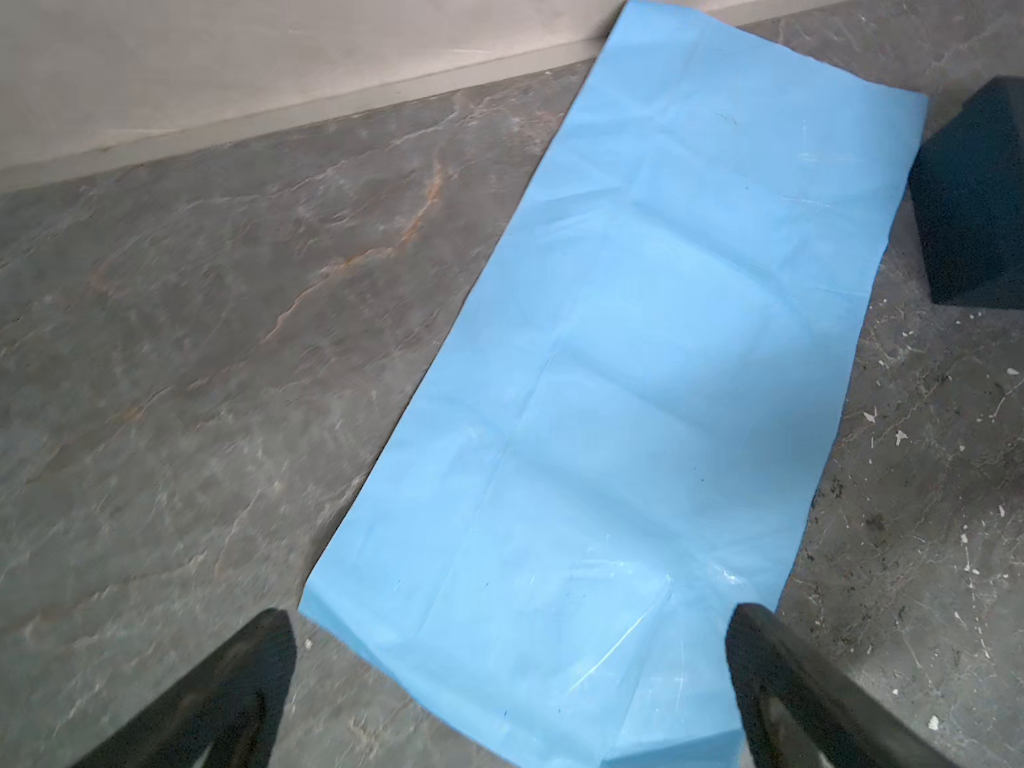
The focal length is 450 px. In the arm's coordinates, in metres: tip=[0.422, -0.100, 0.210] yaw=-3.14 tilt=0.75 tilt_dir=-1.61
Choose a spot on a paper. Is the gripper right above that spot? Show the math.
Paper: at (587, 493)
Spot straight below the gripper: (500, 565)
Offset right in the image ≈ 0.058 m
Offset up in the image ≈ 0.041 m
Image right, in the arm's axes = (cos(yaw), sin(yaw)) = (cos(-3.14), sin(-3.14)) = (-1.000, -0.002)
Image up, in the arm's axes = (-sin(yaw), cos(yaw)) = (0.002, -1.000)
Move = offset right × image right + offset up × image up = 0.058 × (-1.000, -0.002) + 0.041 × (0.002, -1.000) = (-0.058, -0.041) m
Goal = tip + move = (0.422, -0.100) + (-0.058, -0.041) = (0.364, -0.141) m
Distance to move = √((-0.058)² + (-0.041)²) = 0.071 m
Lined up (within 0.02 m)? 0.071 ≥ 0.02, so no
